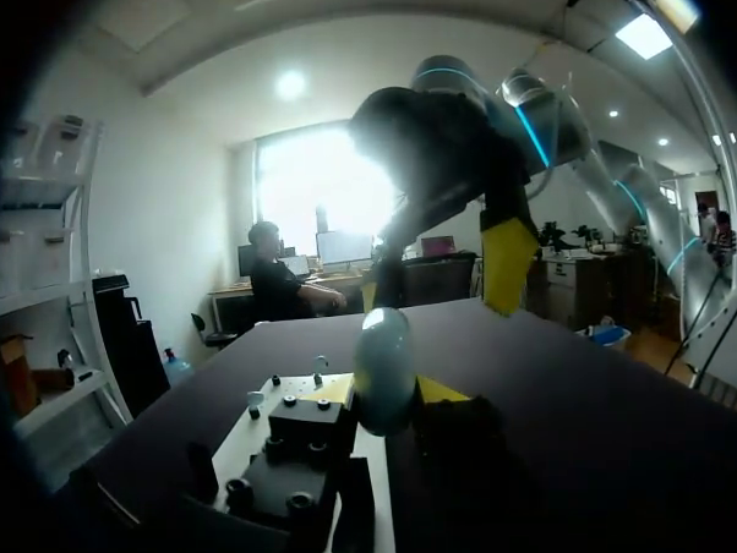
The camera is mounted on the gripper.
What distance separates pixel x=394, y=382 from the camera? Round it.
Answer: 0.1 meters
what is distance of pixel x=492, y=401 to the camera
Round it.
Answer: 0.2 meters
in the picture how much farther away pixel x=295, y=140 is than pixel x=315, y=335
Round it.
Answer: 2.1 meters
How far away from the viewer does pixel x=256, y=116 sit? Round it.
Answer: 2.2 meters
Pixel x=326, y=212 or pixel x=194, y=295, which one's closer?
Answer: Pixel x=194, y=295
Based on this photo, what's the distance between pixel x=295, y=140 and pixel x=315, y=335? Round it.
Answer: 2.9 meters
